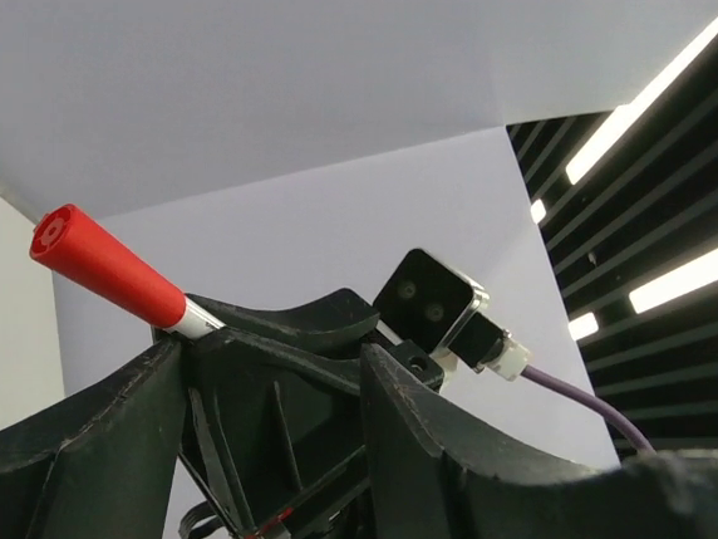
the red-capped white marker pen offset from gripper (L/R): left 3.6 cm
